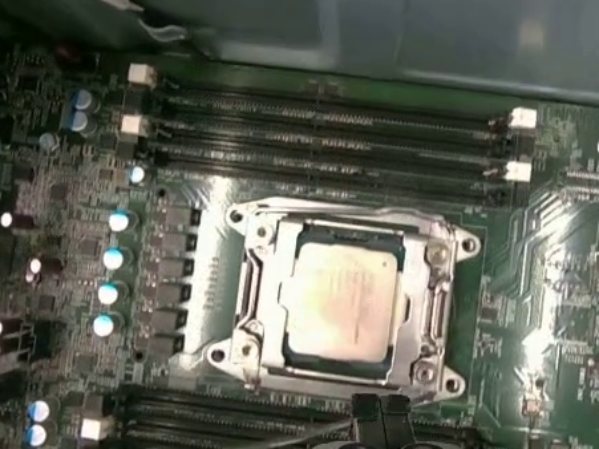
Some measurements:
In three-dimensional space, how far apart are the surface at (529, 400) and the surface at (493, 365), in millimetres? Number only. 19
Quick one: depth of the surface at (234, 407), in millimetres? Number only. 211
Is the motherboard at (587, 290) more distant from the camera than 130 millimeters? Yes or no? yes
Quick check: how far is the surface at (234, 407) from the motherboard at (587, 290), in millimetres? Number only. 148
Where along the depth axis is the surface at (493, 365), counting from the camera, in millimetres? Number only. 203
Calculate the distance from the surface at (234, 213) to the surface at (573, 239). Use millimetres. Number only. 137
